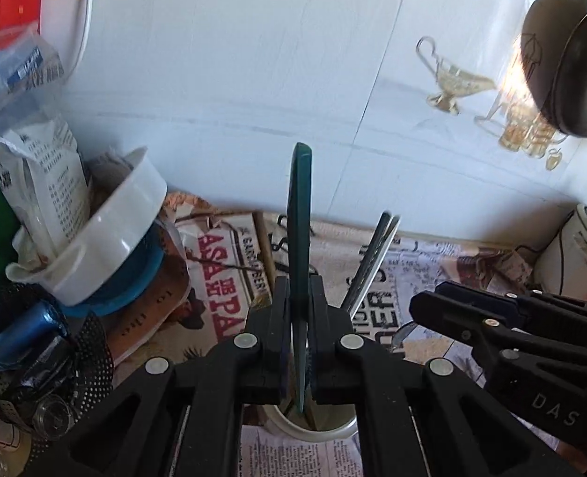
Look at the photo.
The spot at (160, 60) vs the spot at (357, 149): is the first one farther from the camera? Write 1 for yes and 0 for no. 0
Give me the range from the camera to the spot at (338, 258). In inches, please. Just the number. 17
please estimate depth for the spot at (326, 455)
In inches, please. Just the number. 9
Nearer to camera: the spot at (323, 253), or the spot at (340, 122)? spot at (340, 122)
